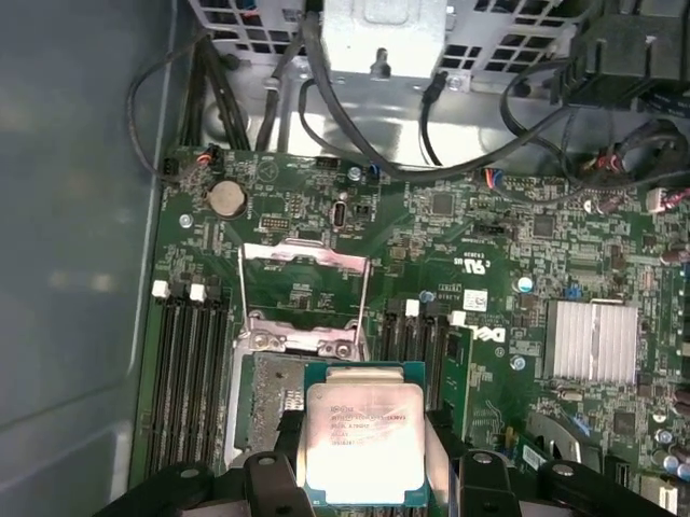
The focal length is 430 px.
what move in the camera's directions, left/right, up/down and forward/back, gets the silver heat sink @ (592,343) to where the cpu cover @ (302,292) is?
left: 0.156 m, then up: 0.026 m, then forward: 0.016 m
Is the silver heat sink @ (592,343) narrow enough to be grasped by fingers that can open only to 0.03 m? (Y/N)
N
